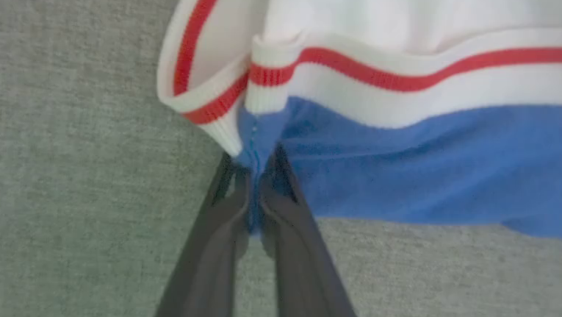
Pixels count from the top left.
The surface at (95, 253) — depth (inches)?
Roughly 3.9 in
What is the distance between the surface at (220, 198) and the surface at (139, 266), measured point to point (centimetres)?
Roughly 4.0 cm
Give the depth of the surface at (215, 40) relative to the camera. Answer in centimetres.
Roughly 8.6 cm
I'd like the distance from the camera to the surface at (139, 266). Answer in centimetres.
Roughly 10.2 cm
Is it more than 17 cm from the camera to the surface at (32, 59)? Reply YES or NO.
NO
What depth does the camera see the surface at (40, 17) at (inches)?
Roughly 3.1 in
